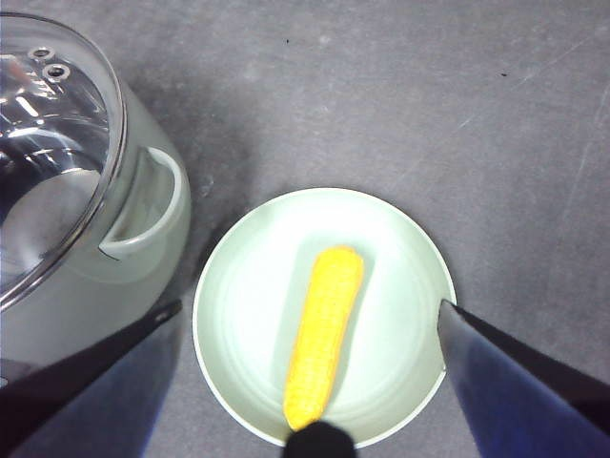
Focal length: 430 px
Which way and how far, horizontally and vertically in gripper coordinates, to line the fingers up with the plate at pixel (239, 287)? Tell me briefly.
It's 6.0 cm left and 10.4 cm down.
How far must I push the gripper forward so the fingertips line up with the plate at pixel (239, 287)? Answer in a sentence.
The approach-axis offset between the TCP and the plate at pixel (239, 287) is 20.2 cm.
